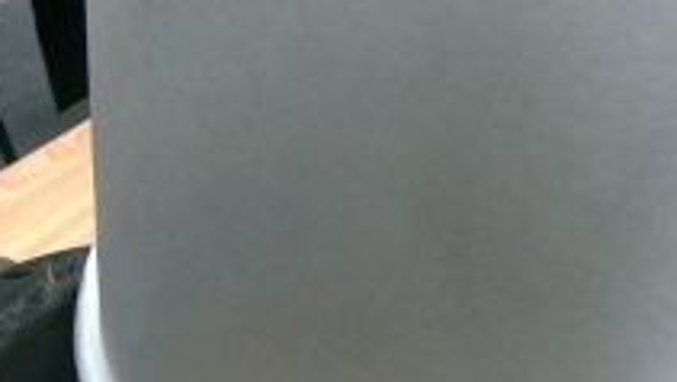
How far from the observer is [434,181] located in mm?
39

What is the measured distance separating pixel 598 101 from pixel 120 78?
31 millimetres

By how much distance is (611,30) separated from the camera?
34mm

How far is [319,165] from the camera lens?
0.040 m

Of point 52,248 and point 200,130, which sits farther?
point 52,248

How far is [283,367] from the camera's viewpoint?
0.154 ft

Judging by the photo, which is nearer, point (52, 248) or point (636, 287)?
point (636, 287)

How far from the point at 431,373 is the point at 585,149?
0.017 meters

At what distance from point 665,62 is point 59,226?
49.7cm

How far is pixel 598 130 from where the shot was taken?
3.6cm

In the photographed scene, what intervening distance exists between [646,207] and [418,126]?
0.044 feet

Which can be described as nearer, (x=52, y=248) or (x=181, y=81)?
(x=181, y=81)

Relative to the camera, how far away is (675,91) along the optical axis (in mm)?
35

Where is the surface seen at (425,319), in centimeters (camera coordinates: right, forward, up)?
(0.5, 4.2, -0.8)

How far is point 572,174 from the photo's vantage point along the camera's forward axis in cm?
3.7

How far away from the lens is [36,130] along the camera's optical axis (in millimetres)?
1853

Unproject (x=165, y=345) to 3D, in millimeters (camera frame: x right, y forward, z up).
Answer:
(-13, 53, -12)

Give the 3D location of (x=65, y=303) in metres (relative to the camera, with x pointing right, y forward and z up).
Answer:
(-0.032, 0.082, -0.013)

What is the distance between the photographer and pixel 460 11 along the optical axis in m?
0.035
